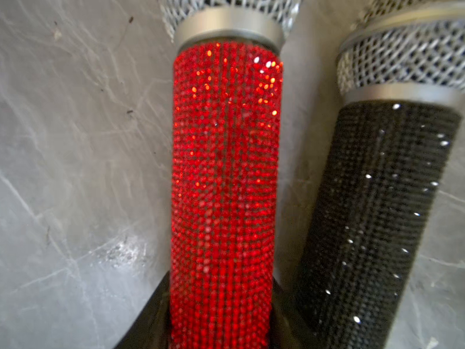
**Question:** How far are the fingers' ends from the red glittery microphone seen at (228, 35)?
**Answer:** Looks like 0.096m.

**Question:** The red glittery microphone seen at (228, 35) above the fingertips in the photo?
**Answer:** Yes.

